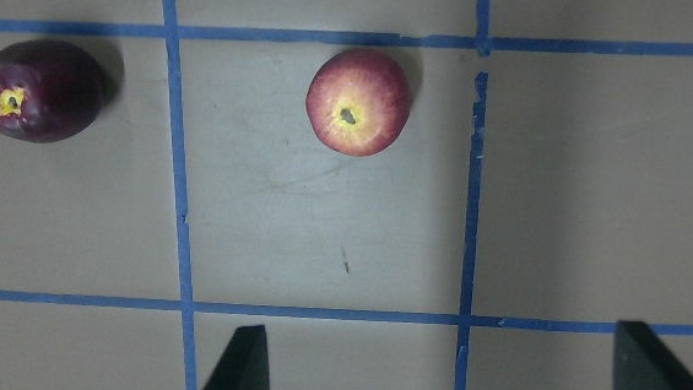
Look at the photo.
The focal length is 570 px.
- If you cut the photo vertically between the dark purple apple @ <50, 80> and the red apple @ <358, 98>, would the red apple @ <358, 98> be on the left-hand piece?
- no
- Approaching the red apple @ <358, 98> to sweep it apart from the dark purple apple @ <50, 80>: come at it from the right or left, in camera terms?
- left
